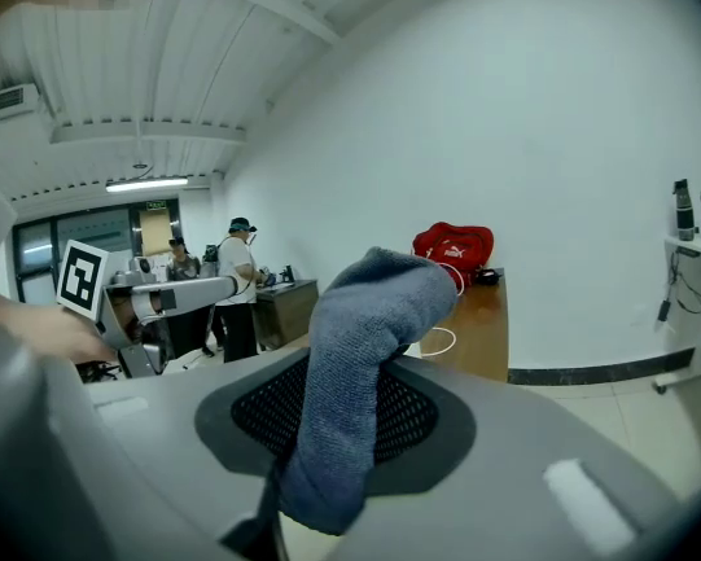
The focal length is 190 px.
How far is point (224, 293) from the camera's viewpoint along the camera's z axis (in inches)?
7.25

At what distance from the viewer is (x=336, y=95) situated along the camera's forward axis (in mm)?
1126

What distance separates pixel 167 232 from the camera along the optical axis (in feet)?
9.18

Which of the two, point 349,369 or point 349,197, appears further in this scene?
point 349,197

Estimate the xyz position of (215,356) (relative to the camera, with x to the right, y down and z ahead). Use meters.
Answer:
(-1.709, 1.031, 2.177)

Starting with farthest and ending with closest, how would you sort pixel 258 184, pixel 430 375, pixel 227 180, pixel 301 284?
pixel 227 180, pixel 258 184, pixel 301 284, pixel 430 375

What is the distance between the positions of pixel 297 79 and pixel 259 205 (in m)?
1.51

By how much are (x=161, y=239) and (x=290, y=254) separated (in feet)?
9.85

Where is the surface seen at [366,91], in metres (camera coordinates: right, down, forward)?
(0.124, -1.283, 0.985)

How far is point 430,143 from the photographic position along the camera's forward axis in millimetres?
894

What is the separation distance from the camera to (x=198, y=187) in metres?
2.93

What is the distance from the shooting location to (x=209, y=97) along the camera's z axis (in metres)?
1.26

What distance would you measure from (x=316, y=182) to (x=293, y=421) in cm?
169.7

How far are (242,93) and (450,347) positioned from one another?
2.75 metres

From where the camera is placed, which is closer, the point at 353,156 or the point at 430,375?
the point at 430,375

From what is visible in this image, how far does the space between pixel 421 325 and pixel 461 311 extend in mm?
594

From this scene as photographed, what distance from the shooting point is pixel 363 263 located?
0.367 feet

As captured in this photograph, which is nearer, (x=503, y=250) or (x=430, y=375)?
(x=430, y=375)

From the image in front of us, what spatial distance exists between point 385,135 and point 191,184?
3.80 m

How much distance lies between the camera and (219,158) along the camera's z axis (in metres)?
2.55

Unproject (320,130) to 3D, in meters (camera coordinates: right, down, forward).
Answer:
(-0.237, -1.227, 1.322)

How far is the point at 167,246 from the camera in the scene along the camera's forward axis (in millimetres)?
2824

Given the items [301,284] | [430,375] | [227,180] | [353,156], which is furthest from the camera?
[227,180]
